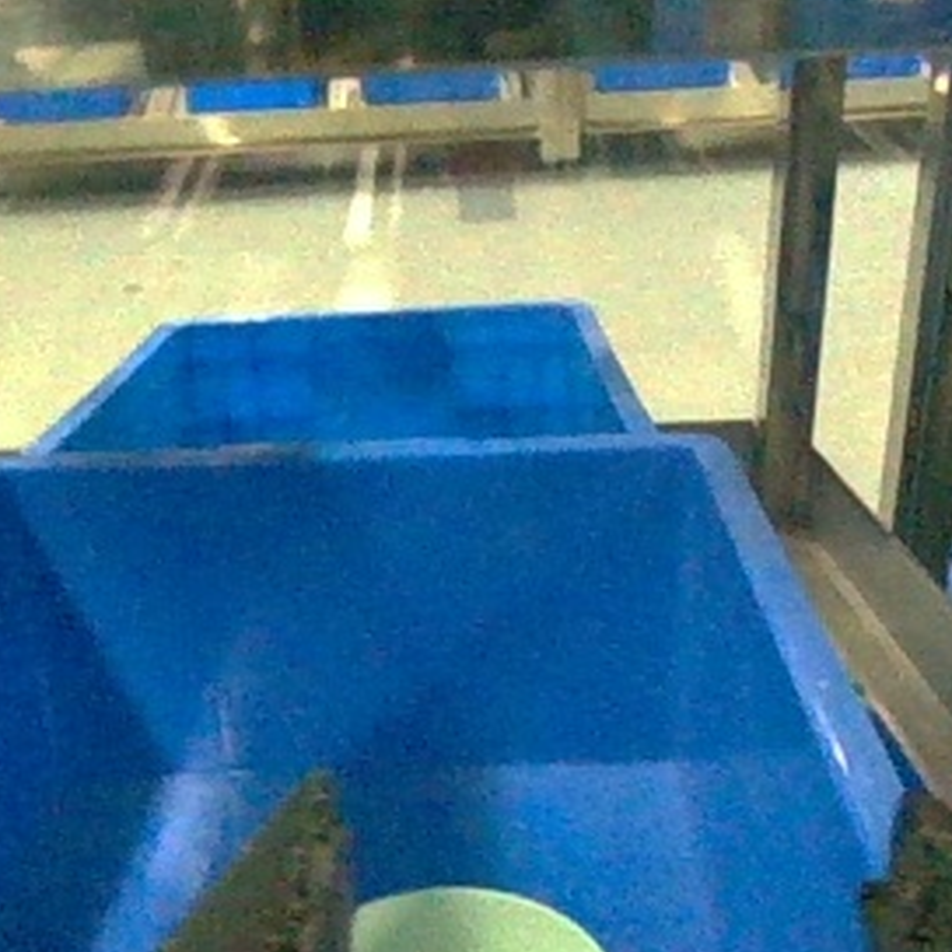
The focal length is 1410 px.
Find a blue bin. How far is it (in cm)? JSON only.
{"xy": [491, 372], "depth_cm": 112.4}
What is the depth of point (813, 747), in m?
0.411
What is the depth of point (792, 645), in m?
0.460
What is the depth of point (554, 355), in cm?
111.3
